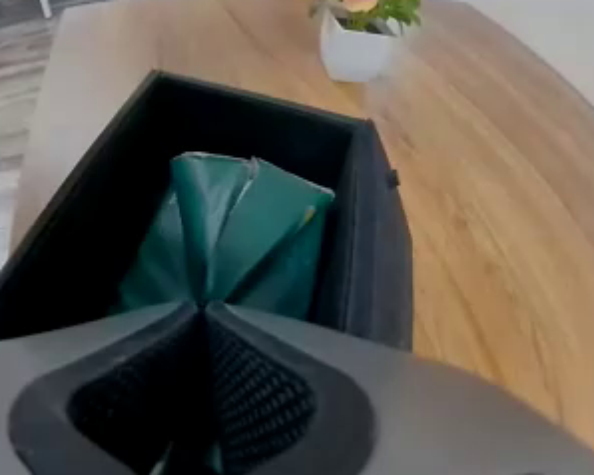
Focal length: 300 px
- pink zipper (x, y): No pink zipper in this image
- measured distance the black box @ (379, 232) to point (60, 74) (centimeters): 36.2
- distance from the green tissue pack @ (242, 212) to point (329, 28) (centimeters): 26.5
